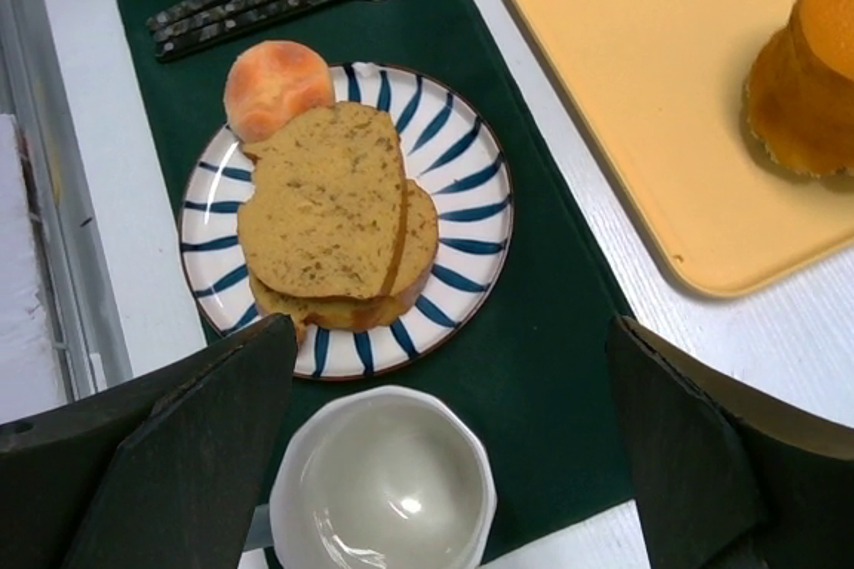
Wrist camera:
(1) which way to nudge the arm for the tray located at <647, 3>, left or right
Solution: My answer: right.
(2) Tell me the sideways distance I'd have to cover to line up with the bread located at <848, 85>. Measure in millimeters.
Solution: 190 mm right.
(3) How far does the hand need to go straight ahead to be even with the bread located at <848, 85> in millimeters?
Solution: 168 mm more.
(4) In gripper-forward terms, how far away is the tray from the tips in millimeters?
Solution: That'd be 310 mm.
